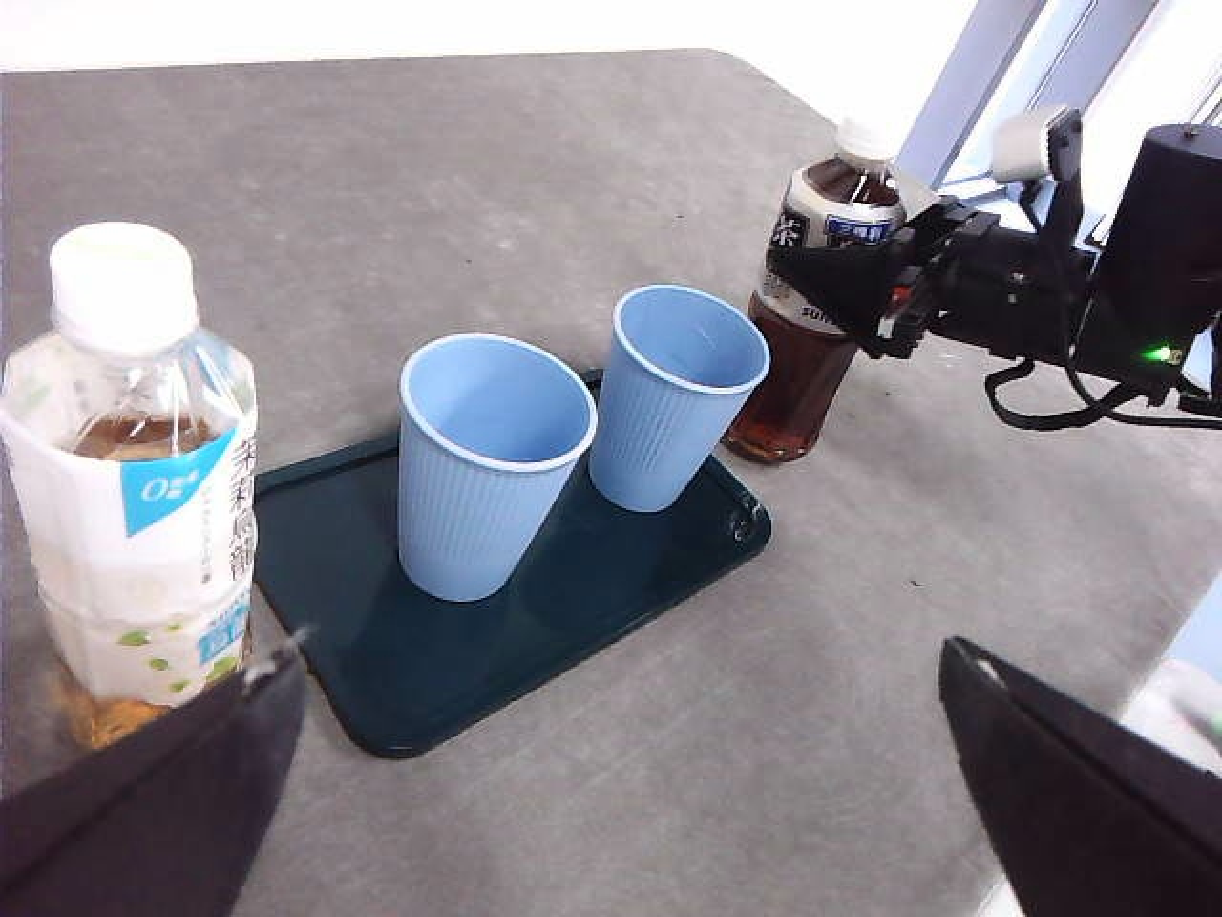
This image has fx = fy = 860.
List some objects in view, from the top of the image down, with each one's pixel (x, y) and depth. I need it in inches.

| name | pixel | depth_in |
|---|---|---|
| white labeled plastic bottle | [850, 197] | 18.1 |
| light blue cup | [682, 362] | 19.3 |
| light blue cup | [493, 428] | 16.5 |
| white labeled plastic bottle | [128, 428] | 8.6 |
| black tray | [403, 669] | 15.2 |

